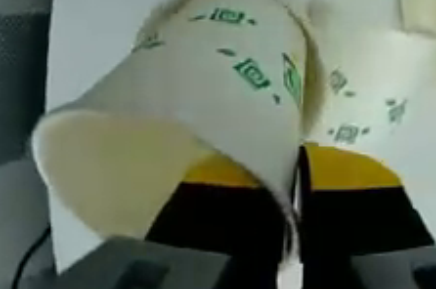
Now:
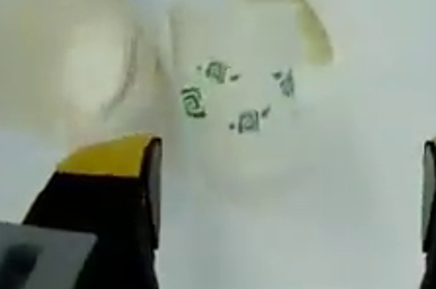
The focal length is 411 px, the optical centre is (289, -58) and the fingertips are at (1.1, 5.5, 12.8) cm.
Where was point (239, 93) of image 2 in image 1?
[348, 107]
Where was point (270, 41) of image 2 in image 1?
[398, 70]
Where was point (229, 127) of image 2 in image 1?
[328, 133]
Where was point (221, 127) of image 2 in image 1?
[321, 131]
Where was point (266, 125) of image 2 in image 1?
[362, 141]
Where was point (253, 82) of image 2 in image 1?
[364, 102]
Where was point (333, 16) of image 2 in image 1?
out of view
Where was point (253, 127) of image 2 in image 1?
[349, 139]
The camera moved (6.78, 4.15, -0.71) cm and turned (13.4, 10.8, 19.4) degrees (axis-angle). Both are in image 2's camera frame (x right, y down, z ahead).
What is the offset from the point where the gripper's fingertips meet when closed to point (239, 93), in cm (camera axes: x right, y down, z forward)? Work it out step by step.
Match in image 1: (348, 107)
Lens distortion: too large to triangulate
Depth by eye ~ 17.4 cm
Right of the camera ~ -2.3 cm
Down from the camera ~ 6.8 cm
Offset = (right, down, depth) - fingertips = (-2.3, 6.8, 17.4) - (1.1, 5.5, 12.8) = (-3.4, 1.3, 4.6) cm
Would the fingertips close on that exact spot? no
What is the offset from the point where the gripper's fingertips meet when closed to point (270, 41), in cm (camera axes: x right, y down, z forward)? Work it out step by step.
Match in image 1: (398, 70)
Lens distortion: too large to triangulate
Depth by eye ~ 18.6 cm
Right of the camera = (x - centre x) * depth / focal length = (270 - 289) * 18.6 / 411 = -0.9 cm
Down from the camera = (y - centre y) * depth / focal length = (41 - (-58)) * 18.6 / 411 = 4.5 cm
Offset = (right, down, depth) - fingertips = (-0.9, 4.5, 18.6) - (1.1, 5.5, 12.8) = (-2.0, -1.0, 5.8) cm
Would the fingertips close on that exact spot? no
